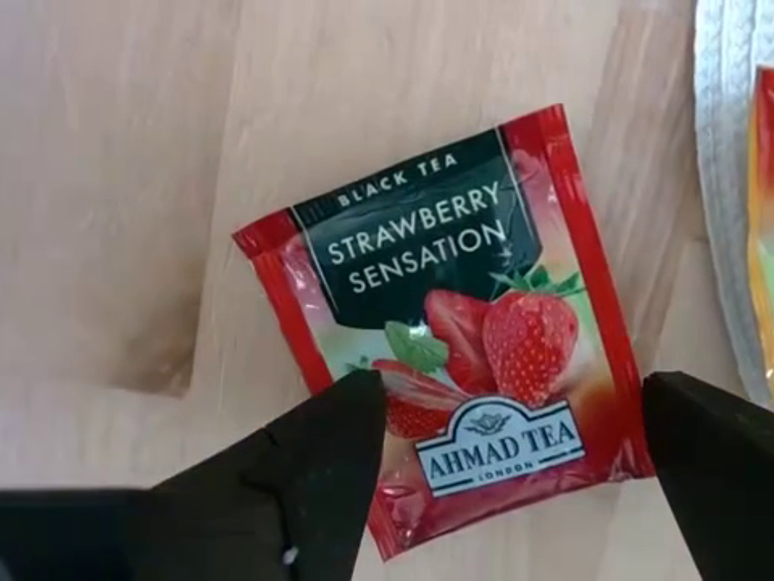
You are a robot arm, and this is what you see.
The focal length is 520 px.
Query: Give the lateral move that would center the gripper on the red sachet at (453,323). (in cm) Answer in JSON. Count left as positive.
Result: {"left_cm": 1.2}
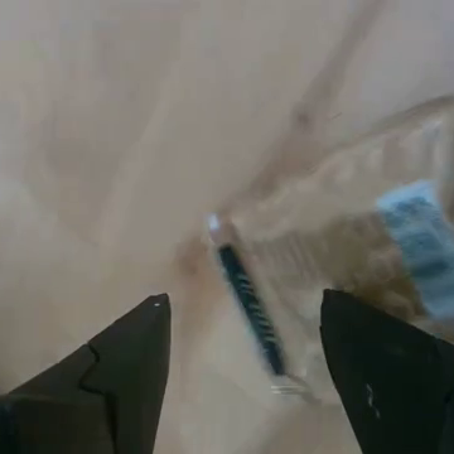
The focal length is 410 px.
Query: Give the lateral move that would center the gripper on the pale beige tea sachet at (366,257). (in cm) Answer in JSON. Count left as positive.
Result: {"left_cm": -3.4}
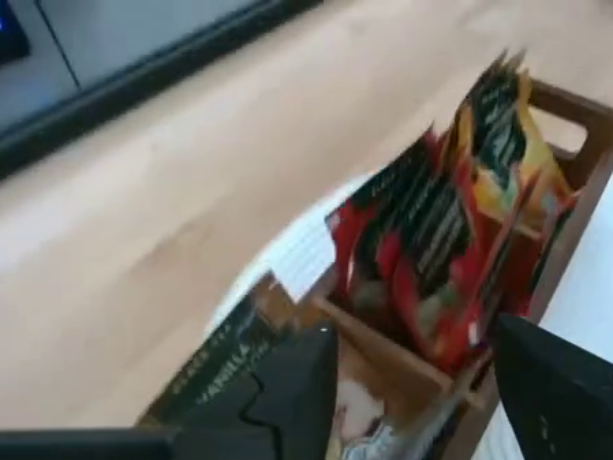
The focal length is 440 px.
Query: Give the lateral move that would center the gripper on the pale sachet at (225,361). (in cm) Answer in JSON. Use signs: + is left.
Result: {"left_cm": 5.2}
